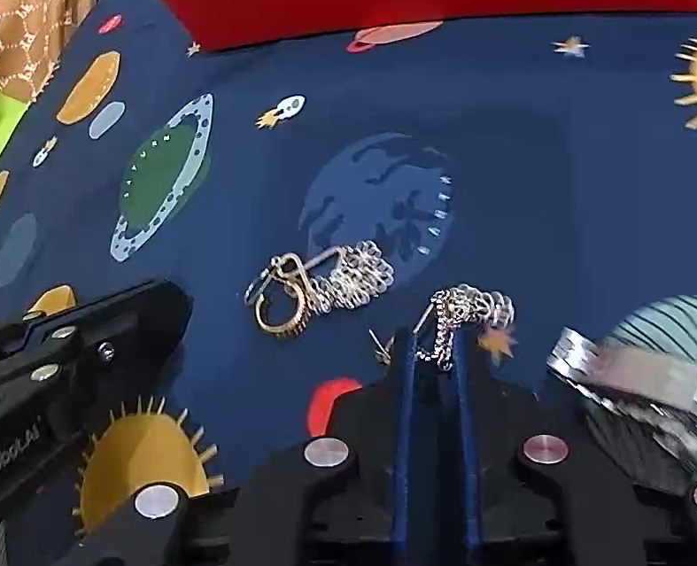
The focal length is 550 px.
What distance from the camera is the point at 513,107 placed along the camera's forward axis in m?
0.155

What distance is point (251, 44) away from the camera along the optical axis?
0.226m

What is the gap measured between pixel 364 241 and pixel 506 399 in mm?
82

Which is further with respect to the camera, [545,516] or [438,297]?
[438,297]

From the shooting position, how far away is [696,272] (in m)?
0.115

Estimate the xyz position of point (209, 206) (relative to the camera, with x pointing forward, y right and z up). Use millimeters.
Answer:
(197, -52, 27)

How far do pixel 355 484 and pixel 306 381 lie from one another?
0.078m

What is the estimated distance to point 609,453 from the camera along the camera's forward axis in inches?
4.38

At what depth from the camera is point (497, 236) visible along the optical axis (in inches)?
5.65

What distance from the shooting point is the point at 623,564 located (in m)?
0.051

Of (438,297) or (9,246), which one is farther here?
(9,246)

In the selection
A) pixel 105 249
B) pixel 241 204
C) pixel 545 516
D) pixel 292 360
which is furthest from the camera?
pixel 105 249

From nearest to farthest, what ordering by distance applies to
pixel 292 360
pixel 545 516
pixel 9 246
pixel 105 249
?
pixel 545 516
pixel 292 360
pixel 105 249
pixel 9 246

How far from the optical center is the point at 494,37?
0.167 meters

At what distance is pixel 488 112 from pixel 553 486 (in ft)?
0.402

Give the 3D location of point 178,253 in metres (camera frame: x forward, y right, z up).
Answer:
(0.195, -0.063, 0.009)

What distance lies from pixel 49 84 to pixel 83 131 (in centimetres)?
10.4

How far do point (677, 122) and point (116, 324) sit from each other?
0.171 meters

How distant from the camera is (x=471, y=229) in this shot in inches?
5.82

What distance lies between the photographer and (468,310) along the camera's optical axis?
5.50 inches

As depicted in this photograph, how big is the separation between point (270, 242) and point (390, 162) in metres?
0.046

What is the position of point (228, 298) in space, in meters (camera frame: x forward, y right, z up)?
(0.176, -0.039, -0.006)

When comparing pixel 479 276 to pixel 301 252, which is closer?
pixel 479 276
